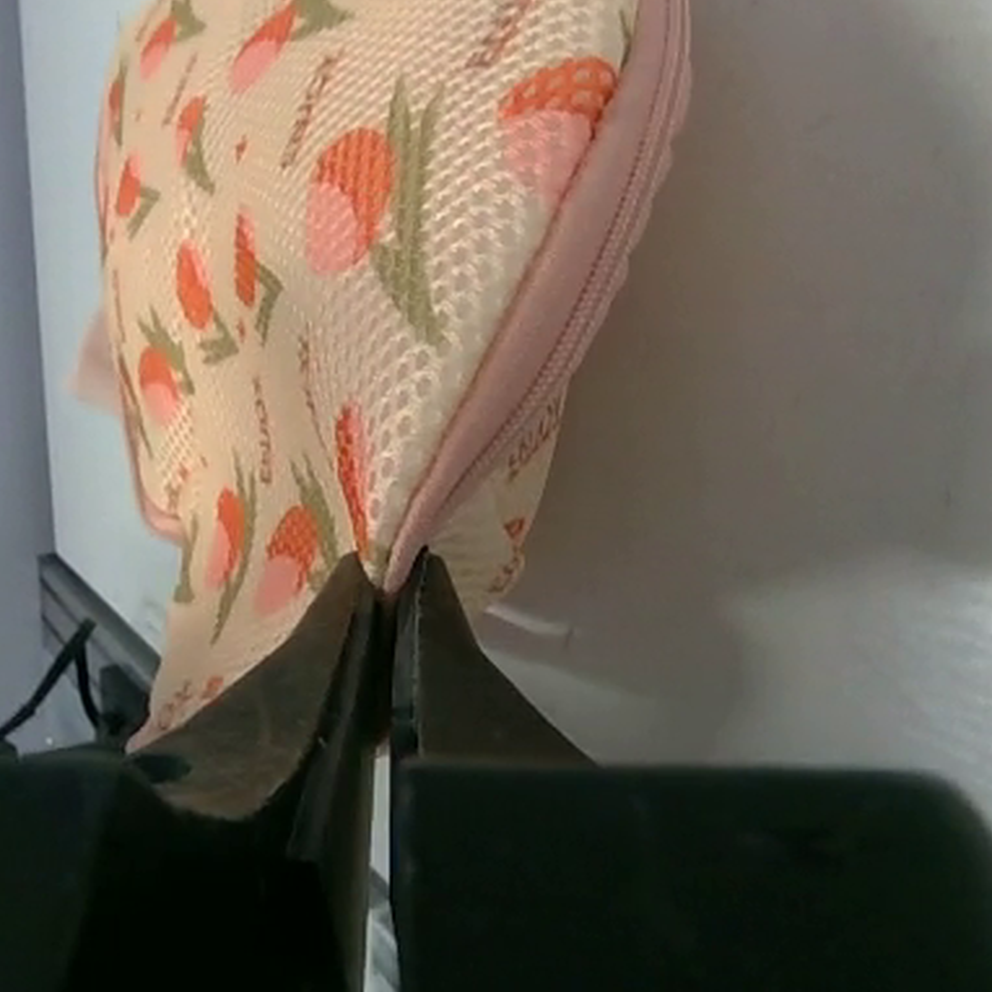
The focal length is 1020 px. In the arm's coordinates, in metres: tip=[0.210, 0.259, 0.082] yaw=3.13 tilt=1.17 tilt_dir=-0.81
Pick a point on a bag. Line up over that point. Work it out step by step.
Bag: at (359, 222)
Spot straight below the gripper: (752, 521)
Offset right in the picture ≈ -0.023 m
Offset up in the picture ≈ 0.053 m
Picture right, in the arm's axes = (cos(yaw), sin(yaw)) = (cos(3.13), sin(3.13)) = (-1.000, 0.012)
Picture up, in the arm's axes = (-sin(yaw), cos(yaw)) = (-0.012, -1.000)
Move = offset right · picture right + offset up · picture up = -0.023 · (-1.000, 0.012) + 0.053 · (-0.012, -1.000) = (0.022, -0.053) m
New position = tip + move = (0.210, 0.259) + (0.022, -0.053) = (0.232, 0.206) m
Length of the move = √(0.022² + (-0.053)²) = 0.057 m
Lined up to begin with (within 0.02 m)? 0.057 ≥ 0.02, so no
